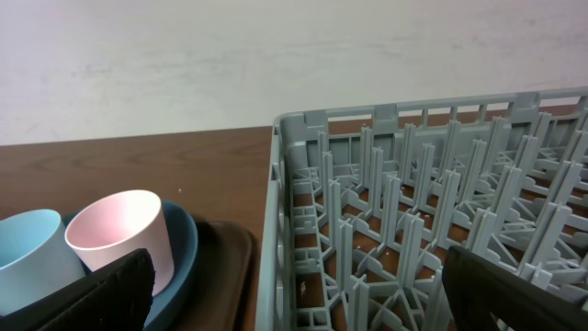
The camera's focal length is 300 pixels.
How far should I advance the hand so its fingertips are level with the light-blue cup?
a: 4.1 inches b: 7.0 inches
a
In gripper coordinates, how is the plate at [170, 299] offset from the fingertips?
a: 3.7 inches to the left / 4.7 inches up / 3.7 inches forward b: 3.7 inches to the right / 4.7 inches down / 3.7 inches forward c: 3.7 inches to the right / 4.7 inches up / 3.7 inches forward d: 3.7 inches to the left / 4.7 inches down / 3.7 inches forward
d
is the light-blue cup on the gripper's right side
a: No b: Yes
a
